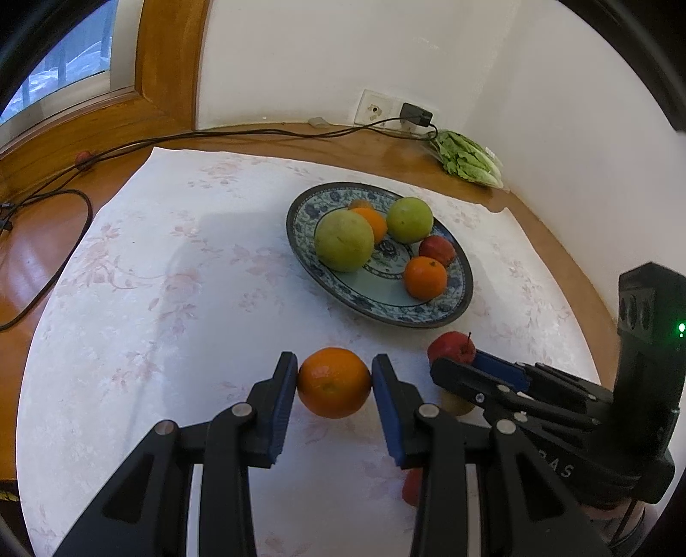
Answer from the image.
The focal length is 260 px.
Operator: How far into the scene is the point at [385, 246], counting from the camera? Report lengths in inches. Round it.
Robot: 9 in
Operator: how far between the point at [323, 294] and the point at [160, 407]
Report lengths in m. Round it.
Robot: 0.13 m
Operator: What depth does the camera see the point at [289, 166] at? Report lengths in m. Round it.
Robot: 0.30 m
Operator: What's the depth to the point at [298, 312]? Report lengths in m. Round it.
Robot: 0.17 m
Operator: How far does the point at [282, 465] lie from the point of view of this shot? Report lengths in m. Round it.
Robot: 0.11 m
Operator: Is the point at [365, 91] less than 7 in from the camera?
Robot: no
